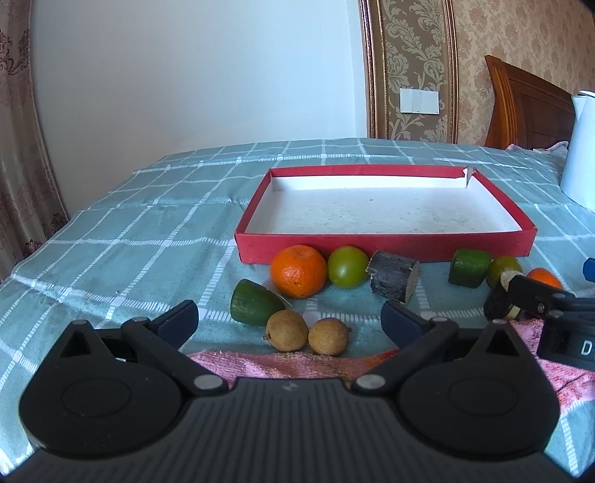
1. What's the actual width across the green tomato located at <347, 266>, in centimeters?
3.1 cm.
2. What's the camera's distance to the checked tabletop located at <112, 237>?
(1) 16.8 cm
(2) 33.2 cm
(2)
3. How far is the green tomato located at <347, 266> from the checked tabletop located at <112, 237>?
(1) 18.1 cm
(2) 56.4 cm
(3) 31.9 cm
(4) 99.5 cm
(3)
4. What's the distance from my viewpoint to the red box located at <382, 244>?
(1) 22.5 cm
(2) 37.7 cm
(1)
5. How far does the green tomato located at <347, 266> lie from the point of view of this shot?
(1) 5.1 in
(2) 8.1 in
(2)
